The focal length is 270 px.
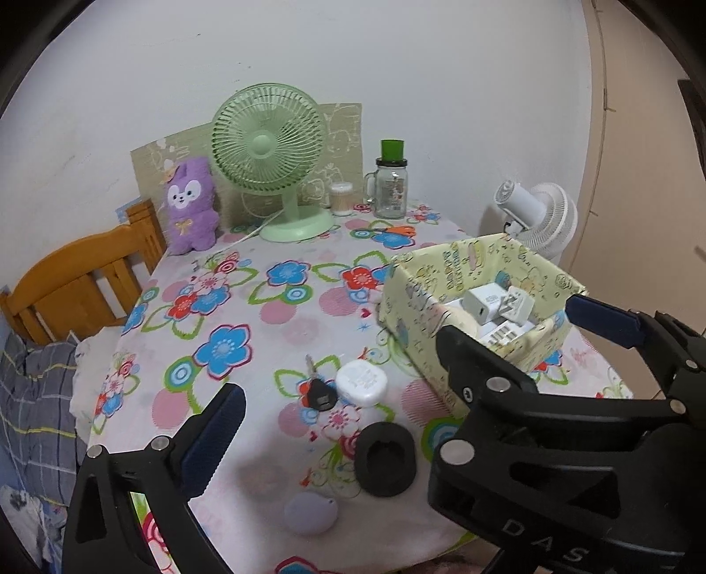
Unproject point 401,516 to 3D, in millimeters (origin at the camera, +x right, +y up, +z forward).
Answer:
(37, -167, 170)

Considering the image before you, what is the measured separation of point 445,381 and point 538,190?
82.5cm

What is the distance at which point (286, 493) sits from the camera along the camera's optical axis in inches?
7.38

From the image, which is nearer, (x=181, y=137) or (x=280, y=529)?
(x=280, y=529)

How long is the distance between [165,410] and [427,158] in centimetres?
81.6

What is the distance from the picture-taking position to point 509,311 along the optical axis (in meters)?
0.29

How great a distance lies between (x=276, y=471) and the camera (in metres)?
0.20

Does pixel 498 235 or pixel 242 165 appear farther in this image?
pixel 242 165

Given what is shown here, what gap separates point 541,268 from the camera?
285mm

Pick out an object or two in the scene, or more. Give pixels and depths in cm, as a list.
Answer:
- white case (362, 382): 25.4 cm

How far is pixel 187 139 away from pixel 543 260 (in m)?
0.74

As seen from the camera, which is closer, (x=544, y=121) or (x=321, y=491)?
(x=321, y=491)

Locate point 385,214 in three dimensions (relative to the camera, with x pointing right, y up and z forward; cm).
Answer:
(7.0, 22.0, 60.4)

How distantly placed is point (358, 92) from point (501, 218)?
68.0cm

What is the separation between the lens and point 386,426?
9.21 inches

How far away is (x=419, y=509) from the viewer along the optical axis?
174mm

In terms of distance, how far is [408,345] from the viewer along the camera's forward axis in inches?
11.24

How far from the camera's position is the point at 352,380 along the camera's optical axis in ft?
0.84
